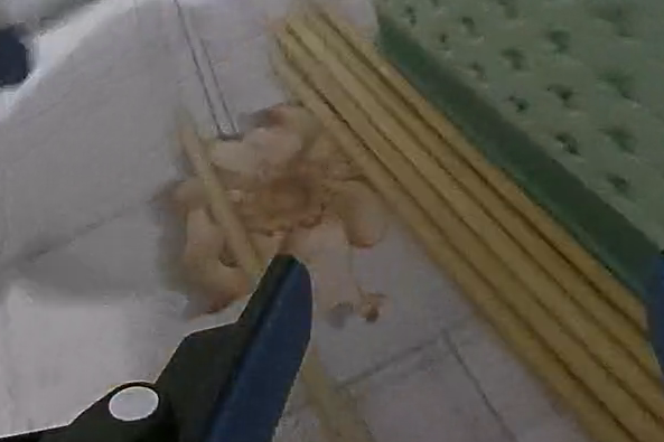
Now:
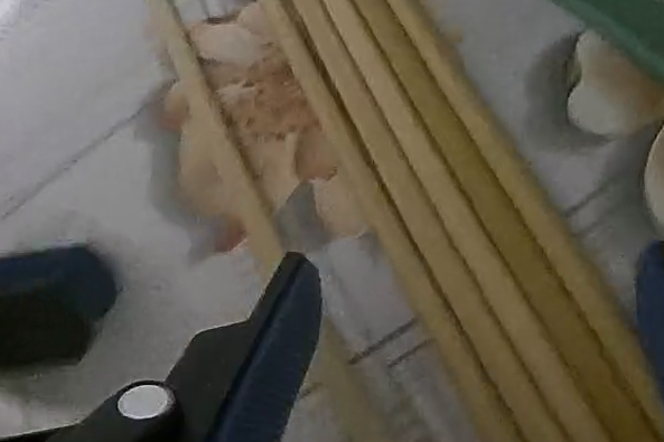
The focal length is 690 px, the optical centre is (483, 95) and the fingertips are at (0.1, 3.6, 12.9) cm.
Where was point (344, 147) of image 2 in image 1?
[325, 242]
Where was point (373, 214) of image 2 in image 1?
[349, 290]
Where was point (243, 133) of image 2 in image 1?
[241, 225]
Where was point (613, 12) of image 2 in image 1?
[524, 168]
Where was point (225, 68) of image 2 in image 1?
[231, 176]
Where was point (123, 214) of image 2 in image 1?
[129, 276]
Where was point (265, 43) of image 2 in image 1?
[265, 160]
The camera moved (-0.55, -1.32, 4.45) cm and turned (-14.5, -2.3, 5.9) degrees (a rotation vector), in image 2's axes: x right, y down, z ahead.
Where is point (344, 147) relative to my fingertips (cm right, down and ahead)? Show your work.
Same point in image 1: (325, 242)
Lens distortion: too large to triangulate
Estimated depth ≈ 14.7 cm
Right of the camera = (x - centre x) * depth / focal length = (344 - 483) * 14.7 / 690 = -3.0 cm
Down from the camera = (y - centre y) * depth / focal length = (147 - 95) * 14.7 / 690 = 1.1 cm
Offset = (right, down, depth) - fingertips = (-3.0, 1.1, 14.7) - (0.1, 3.6, 12.9) = (-3.1, -2.5, 1.8) cm
If I closed now, would that point be between the fingertips? no
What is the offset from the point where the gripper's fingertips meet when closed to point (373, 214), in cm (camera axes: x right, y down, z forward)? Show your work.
Same point in image 1: (349, 290)
Lens distortion: too large to triangulate
Estimated depth ≈ 13.8 cm
Right of the camera = (x - centre x) * depth / focal length = (373 - 483) * 13.8 / 690 = -2.2 cm
Down from the camera = (y - centre y) * depth / focal length = (214 - 95) * 13.8 / 690 = 2.4 cm
Offset = (right, down, depth) - fingertips = (-2.2, 2.4, 13.8) - (0.1, 3.6, 12.9) = (-2.3, -1.2, 0.9) cm
If I closed now, would that point be between the fingertips? maybe
